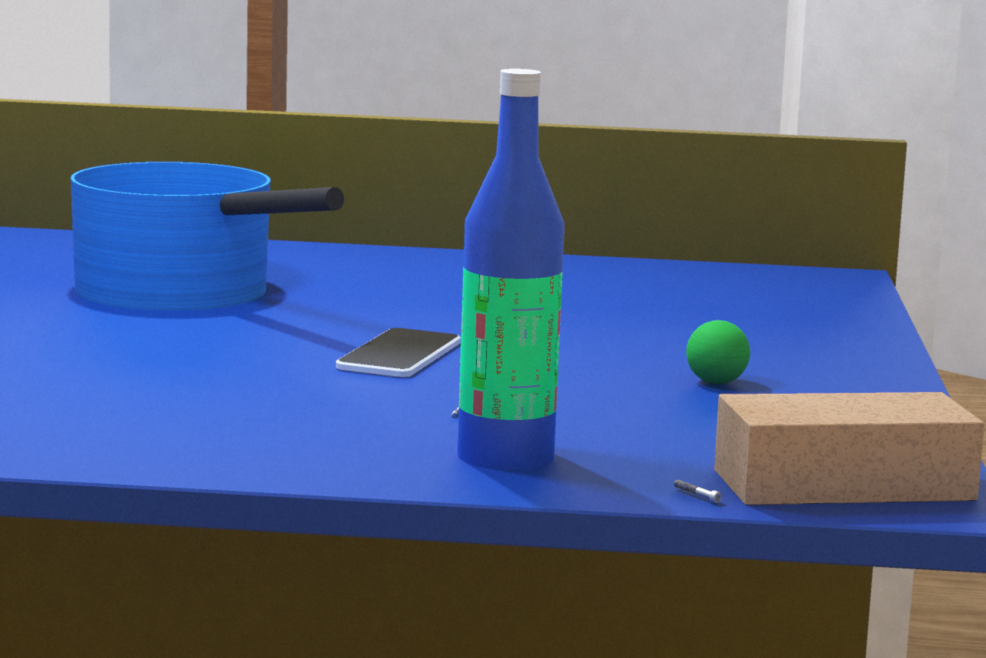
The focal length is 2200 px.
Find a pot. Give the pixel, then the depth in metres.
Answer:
(178, 233), 2.139 metres

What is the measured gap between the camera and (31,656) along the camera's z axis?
104.63 inches

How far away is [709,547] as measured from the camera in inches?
62.56

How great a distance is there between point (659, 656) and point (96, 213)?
2.922ft

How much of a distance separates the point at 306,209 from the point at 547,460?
46.8cm

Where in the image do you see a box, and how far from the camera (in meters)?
[847, 448], 1.620 meters

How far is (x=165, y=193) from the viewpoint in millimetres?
2323

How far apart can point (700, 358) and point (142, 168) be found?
0.696 m

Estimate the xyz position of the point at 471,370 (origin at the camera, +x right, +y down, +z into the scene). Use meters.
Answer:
(-0.017, 0.032, 1.678)

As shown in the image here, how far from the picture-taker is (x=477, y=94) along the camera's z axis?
6153mm

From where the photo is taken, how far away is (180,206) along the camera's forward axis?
2133 millimetres

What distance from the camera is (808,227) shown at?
2469 mm

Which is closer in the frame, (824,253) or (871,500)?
(871,500)

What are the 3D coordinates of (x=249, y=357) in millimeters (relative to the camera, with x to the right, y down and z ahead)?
(-221, 25, 1991)

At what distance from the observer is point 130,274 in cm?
215.2

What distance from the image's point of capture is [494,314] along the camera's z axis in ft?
5.431

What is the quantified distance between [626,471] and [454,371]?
1.043 ft

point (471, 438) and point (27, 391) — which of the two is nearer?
point (471, 438)

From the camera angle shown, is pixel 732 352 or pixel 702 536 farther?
pixel 732 352
